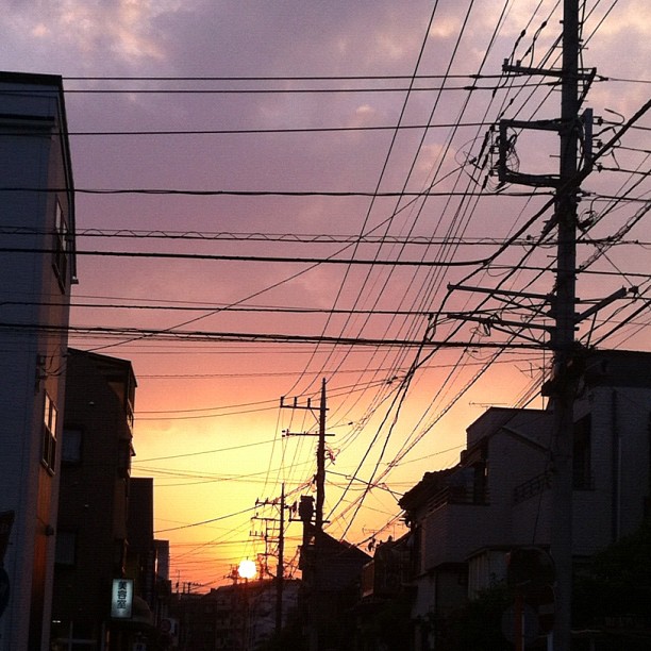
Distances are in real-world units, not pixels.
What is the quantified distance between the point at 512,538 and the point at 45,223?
1971 cm

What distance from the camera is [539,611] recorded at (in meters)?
16.8

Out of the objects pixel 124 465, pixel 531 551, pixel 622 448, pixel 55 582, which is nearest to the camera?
pixel 531 551

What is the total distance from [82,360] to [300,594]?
31733 mm

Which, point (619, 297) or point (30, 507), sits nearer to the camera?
point (619, 297)

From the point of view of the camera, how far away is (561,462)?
17.0 m

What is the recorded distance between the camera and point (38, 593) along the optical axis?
92.0ft

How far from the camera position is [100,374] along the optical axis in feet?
141

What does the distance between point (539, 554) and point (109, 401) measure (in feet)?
96.4

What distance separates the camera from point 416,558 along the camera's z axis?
4375 cm

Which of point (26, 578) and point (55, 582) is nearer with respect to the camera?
point (26, 578)

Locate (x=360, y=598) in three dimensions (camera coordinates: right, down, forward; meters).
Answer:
(1.77, 14.00, 55.34)

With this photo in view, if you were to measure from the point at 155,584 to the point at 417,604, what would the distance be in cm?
3750

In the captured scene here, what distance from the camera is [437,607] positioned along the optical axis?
37.7 metres

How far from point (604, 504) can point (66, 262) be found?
676 inches

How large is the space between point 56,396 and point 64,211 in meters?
5.21

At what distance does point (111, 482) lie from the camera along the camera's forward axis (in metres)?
42.2

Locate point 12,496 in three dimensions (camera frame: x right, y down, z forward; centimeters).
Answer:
(-689, 376, 2372)

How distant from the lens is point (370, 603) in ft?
162

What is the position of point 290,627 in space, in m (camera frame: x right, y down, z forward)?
(-2.42, 21.11, 75.50)

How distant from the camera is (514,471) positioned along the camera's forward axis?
122 ft

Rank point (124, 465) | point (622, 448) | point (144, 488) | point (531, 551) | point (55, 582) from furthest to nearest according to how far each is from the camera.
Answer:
point (144, 488)
point (124, 465)
point (55, 582)
point (622, 448)
point (531, 551)

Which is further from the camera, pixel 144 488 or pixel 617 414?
pixel 144 488
